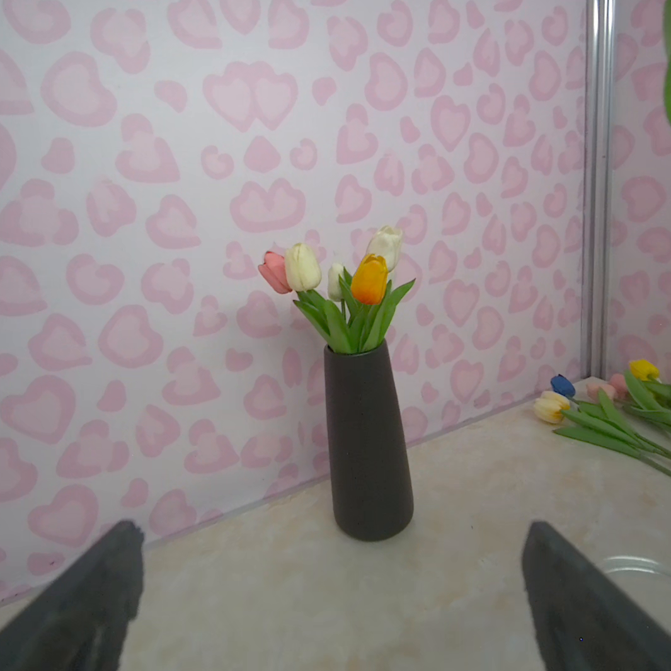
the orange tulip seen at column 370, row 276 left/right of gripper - right
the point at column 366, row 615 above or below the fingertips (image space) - below
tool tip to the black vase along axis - 0.287 m
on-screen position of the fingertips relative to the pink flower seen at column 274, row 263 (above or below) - below
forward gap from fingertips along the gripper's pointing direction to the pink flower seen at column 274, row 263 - 0.351 m
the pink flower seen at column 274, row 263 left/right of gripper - left
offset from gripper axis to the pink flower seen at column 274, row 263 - 0.050 m to the left and 0.075 m down
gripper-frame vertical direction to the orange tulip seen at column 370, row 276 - down
